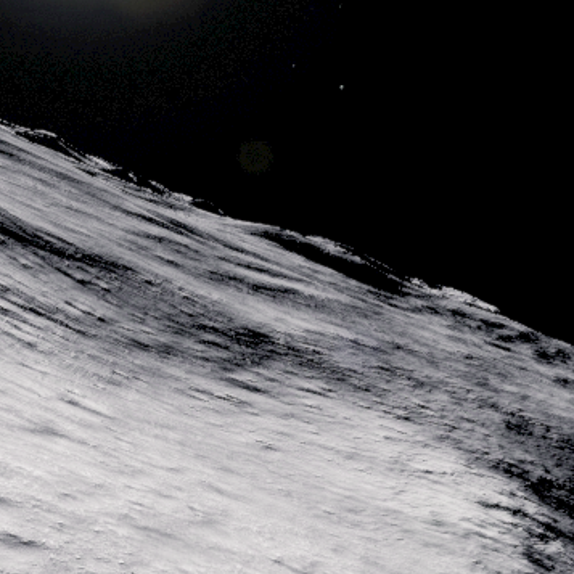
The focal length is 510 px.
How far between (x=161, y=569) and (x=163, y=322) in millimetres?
27585

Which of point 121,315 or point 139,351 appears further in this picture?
point 121,315

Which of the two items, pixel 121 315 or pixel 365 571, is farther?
pixel 121 315

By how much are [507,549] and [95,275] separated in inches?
1179

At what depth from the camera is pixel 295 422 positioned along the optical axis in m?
25.5

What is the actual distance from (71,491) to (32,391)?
5.92m

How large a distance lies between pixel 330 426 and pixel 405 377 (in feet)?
80.3

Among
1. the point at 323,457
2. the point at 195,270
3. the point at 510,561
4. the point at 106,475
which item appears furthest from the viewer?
the point at 195,270

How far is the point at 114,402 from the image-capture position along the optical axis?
17.2 m

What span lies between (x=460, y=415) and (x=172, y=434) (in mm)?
31898

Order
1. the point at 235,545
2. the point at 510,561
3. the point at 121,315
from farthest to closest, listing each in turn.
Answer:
1. the point at 121,315
2. the point at 510,561
3. the point at 235,545

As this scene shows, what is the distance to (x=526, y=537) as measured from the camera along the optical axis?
20.4 m

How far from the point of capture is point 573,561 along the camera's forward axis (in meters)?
20.6

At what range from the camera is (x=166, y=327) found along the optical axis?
3377 centimetres

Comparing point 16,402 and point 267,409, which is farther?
point 267,409

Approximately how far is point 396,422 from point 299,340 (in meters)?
15.3

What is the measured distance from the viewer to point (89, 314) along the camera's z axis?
94.4 ft

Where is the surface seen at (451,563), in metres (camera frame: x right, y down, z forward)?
(4.30, 7.16, 14.08)

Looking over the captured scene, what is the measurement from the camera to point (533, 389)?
69321mm

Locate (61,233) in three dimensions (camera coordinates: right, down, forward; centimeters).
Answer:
(-1927, -466, 4432)

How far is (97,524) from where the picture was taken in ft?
26.8

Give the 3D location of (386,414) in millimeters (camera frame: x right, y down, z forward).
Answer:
(6532, 8179, 34372)

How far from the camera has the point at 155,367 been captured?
24.9 meters
